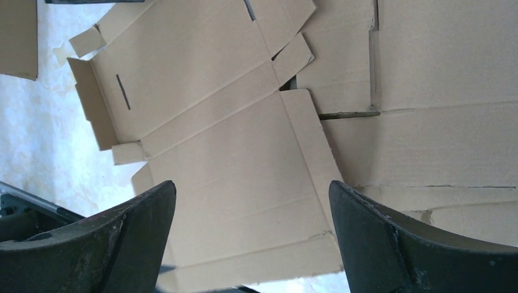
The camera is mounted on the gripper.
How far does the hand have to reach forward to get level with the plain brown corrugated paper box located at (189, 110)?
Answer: about 14.9 centimeters
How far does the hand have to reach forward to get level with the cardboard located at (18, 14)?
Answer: about 29.9 centimeters
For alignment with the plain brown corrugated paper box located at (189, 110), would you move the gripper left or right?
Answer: left
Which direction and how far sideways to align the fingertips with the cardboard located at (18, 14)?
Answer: left: 33.2 centimeters
